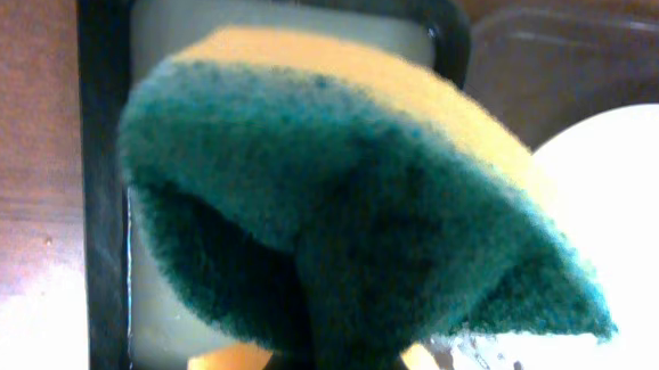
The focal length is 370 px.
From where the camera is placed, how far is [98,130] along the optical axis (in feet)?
0.693

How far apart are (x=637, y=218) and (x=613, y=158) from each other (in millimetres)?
47

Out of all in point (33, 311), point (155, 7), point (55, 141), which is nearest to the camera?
point (155, 7)

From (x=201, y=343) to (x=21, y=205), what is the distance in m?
0.145

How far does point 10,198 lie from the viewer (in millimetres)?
237

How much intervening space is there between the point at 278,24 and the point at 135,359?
24.0cm

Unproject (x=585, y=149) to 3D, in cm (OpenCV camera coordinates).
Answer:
(16.4, -2.3, 23.1)

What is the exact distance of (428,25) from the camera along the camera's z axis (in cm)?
20.3

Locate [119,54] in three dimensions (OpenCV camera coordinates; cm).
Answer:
(-11.7, -7.3, 20.7)

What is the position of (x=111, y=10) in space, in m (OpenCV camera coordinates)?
(-0.114, -0.091, 0.194)

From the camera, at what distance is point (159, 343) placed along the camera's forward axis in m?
0.257

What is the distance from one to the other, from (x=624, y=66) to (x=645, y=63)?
0.013m

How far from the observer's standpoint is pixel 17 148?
230 millimetres

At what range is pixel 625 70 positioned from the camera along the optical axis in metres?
0.221

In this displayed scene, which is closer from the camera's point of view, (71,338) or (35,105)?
(35,105)

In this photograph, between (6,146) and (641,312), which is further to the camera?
(641,312)

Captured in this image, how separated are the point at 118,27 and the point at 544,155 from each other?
0.860ft

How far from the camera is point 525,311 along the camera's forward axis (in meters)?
0.063

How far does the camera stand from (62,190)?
0.236 meters

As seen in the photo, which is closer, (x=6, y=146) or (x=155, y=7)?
(x=155, y=7)

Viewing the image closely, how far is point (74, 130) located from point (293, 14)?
151 millimetres

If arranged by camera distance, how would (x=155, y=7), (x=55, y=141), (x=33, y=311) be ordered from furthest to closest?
1. (x=33, y=311)
2. (x=55, y=141)
3. (x=155, y=7)

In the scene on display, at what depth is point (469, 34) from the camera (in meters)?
0.180
